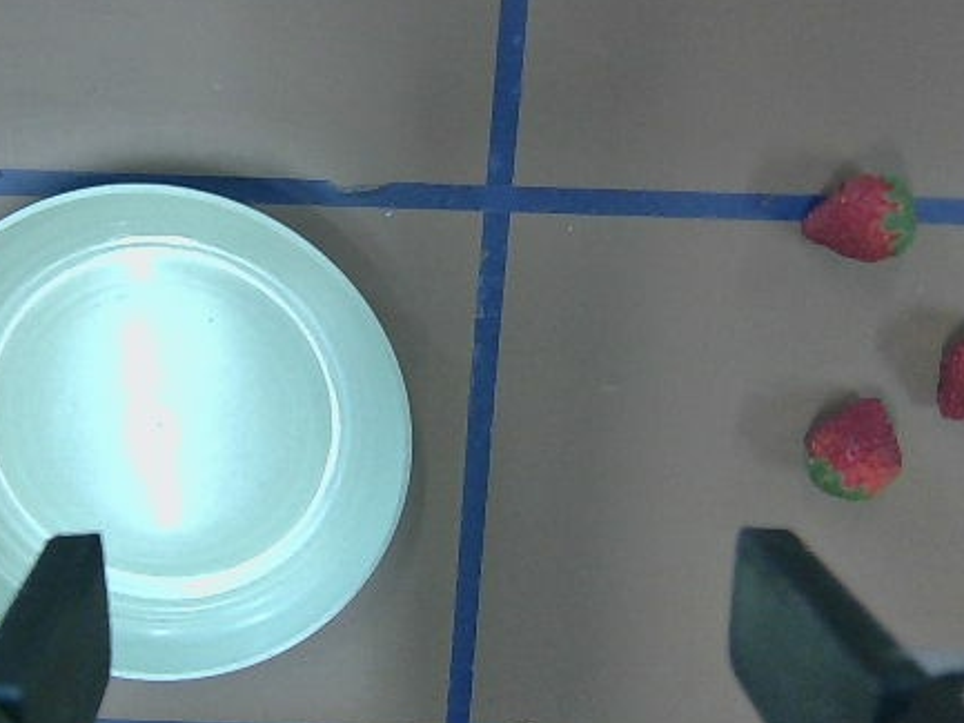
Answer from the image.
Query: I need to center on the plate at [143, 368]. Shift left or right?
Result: Left.
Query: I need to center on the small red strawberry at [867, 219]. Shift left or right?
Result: Right.
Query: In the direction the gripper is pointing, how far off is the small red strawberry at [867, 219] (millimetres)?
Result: 216 mm.
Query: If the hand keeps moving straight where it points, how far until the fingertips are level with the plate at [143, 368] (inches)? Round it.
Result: 9 in.
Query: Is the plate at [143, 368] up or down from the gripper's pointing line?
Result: Down.
